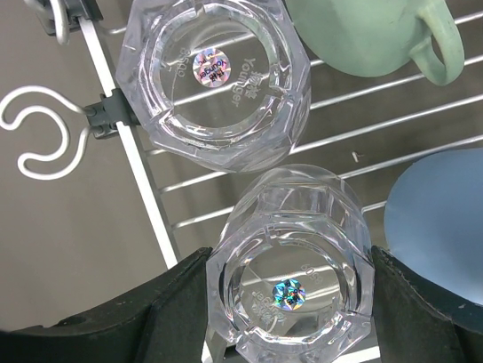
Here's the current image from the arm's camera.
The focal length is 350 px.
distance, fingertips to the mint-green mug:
110 mm
